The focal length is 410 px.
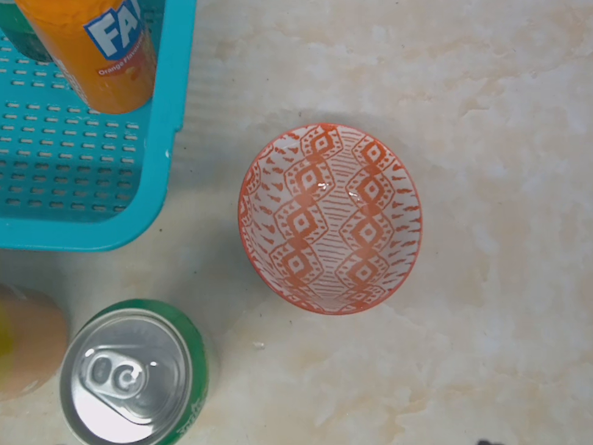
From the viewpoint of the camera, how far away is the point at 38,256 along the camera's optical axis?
27.9 centimetres

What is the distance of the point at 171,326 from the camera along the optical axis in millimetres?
178

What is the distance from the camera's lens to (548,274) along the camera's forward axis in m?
0.323

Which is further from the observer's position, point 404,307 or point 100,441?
point 404,307

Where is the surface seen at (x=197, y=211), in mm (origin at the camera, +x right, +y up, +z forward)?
(-74, 7, 301)

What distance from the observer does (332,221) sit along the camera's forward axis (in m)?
0.300

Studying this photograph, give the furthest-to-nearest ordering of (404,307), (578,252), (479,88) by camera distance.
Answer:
(479,88)
(578,252)
(404,307)

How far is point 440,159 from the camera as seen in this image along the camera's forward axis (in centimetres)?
33.5

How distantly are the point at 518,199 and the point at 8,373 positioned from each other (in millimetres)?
361

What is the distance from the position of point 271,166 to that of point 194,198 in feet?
0.227

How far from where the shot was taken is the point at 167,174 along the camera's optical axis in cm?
19.6

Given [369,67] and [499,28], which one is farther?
[499,28]

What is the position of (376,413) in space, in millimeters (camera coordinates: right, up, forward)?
(54, -121, 283)

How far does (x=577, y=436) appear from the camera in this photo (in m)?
0.297

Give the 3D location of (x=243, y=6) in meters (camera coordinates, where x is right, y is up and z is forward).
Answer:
(-0.047, 0.172, 0.347)

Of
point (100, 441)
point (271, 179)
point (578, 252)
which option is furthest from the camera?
point (578, 252)

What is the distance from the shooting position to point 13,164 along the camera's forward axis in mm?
290

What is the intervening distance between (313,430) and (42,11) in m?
0.281

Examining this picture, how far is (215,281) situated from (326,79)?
0.178 m

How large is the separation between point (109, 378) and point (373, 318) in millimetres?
186

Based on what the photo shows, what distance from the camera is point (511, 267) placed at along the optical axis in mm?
321

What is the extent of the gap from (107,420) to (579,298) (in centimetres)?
33.2

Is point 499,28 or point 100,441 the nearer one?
point 100,441
